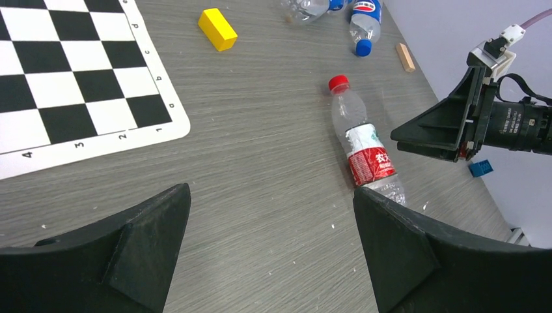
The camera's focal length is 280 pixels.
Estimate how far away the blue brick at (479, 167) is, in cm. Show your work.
Actual size ≈ 5.1 cm
Edges: (470, 173), (489, 163)
Size in the image = √((489 - 470)² + (173 - 163)²) = 21 px
Distance = focal length · actual size / size in the image = 280 · 5.1 / 21 = 68.0 cm
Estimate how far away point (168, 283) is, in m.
0.122
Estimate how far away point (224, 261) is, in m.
0.286
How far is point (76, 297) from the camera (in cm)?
6.5
